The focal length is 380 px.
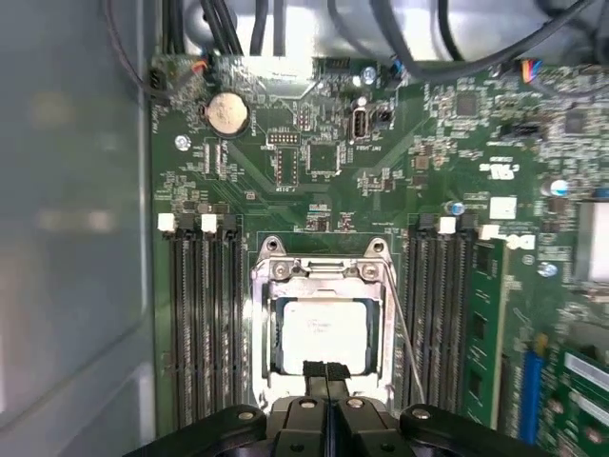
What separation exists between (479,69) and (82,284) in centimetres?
20.5

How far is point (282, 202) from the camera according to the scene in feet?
0.655

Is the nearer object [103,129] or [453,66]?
[103,129]

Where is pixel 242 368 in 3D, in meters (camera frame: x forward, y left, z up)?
(0.206, 0.034, -0.074)

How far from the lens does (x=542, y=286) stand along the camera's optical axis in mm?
206

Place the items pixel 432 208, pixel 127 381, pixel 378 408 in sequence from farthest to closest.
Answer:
1. pixel 432 208
2. pixel 127 381
3. pixel 378 408

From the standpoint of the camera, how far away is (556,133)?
199mm

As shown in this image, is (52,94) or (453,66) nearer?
(52,94)

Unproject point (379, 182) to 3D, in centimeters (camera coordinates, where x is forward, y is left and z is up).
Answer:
(20.0, -4.0, 2.7)

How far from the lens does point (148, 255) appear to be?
19.8 cm

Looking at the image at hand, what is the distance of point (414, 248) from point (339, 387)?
0.303 feet

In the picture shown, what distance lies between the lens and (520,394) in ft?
0.693

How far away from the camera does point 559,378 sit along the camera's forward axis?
185 millimetres

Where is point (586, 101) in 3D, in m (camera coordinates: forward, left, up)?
(0.198, -0.150, 0.070)

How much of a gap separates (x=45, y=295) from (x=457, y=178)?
19.0 centimetres

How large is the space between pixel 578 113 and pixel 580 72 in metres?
0.021

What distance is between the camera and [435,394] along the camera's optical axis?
0.209 metres

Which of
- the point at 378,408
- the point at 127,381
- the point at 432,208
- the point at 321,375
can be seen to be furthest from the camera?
the point at 432,208

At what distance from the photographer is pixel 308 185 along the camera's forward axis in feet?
0.653

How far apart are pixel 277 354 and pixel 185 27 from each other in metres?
0.186

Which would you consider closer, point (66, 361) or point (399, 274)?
point (66, 361)

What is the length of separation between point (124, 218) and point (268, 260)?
7.3 cm

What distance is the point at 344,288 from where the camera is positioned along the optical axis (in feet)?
0.646
